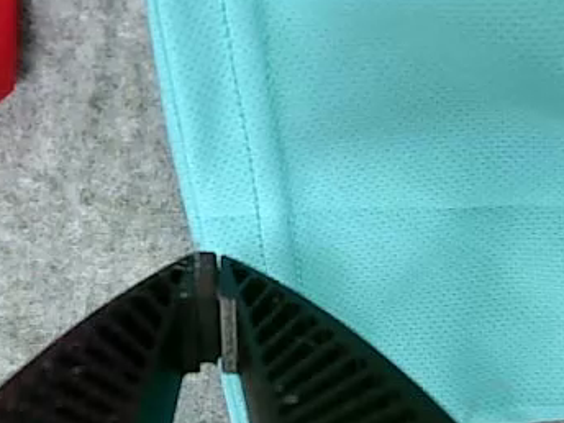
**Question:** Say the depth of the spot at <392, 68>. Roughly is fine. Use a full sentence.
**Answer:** From the viewpoint of this photo, the spot at <392, 68> is 14 centimetres away.

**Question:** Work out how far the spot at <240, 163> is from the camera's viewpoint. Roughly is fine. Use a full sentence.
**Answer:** Relative to the camera, the spot at <240, 163> sits at a depth of 15 centimetres.

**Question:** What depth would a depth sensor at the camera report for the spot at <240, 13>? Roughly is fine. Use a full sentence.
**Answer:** The estimated depth of the spot at <240, 13> from the camera is 13 centimetres.

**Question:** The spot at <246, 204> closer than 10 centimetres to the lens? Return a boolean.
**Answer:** False

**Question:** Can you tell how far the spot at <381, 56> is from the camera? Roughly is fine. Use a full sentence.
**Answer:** From the viewpoint of this photo, the spot at <381, 56> is 14 centimetres away.

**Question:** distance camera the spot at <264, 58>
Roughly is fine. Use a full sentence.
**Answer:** The spot at <264, 58> sits 14 centimetres from the camera.

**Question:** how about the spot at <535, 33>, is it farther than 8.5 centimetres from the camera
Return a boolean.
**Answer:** True

